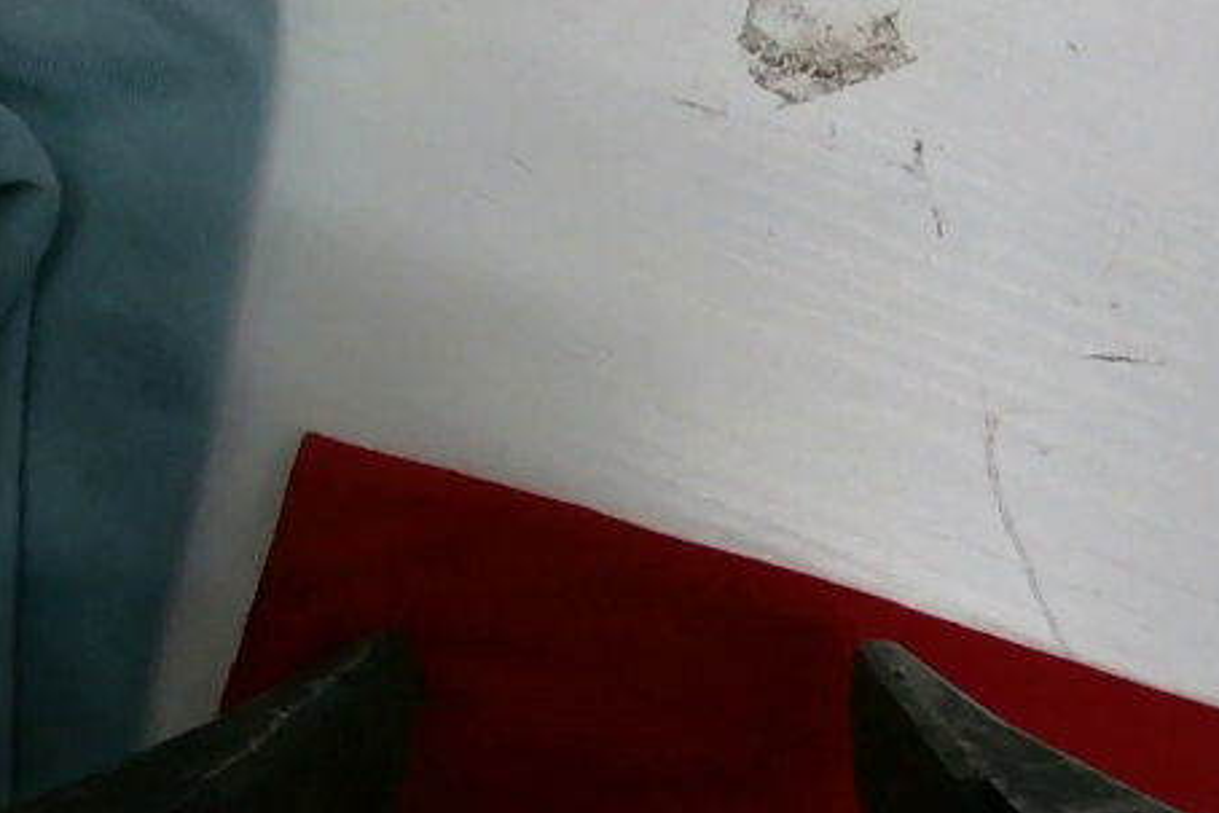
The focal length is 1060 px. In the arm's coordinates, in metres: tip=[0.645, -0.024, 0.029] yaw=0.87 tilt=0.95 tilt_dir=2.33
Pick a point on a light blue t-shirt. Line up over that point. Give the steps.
Light blue t-shirt: pixel (100, 17)
Going straight down, the gripper lands at: (619, 659)
Error right in the picture ~ -0.068 m
Error up in the picture ~ 0.081 m
Picture right, in the arm's axes = (cos(yaw), sin(yaw)) = (cos(0.87), sin(0.87)) = (0.645, 0.764)
Picture up, in the arm's axes = (-sin(yaw), cos(yaw)) = (-0.764, 0.645)
Move = error right * picture right + error up * picture up = -0.068 * (0.645, 0.764) + 0.081 * (-0.764, 0.645) = (-0.106, 0.000) m
Goal = tip + move = (0.645, -0.024) + (-0.106, 0.000) = (0.539, -0.024) m
Distance to move = sqrt((-0.106)**2 + 0.000**2) = 0.106 m
Lined up to begin with (within 0.02 m)? 0.106 >= 0.02, so no
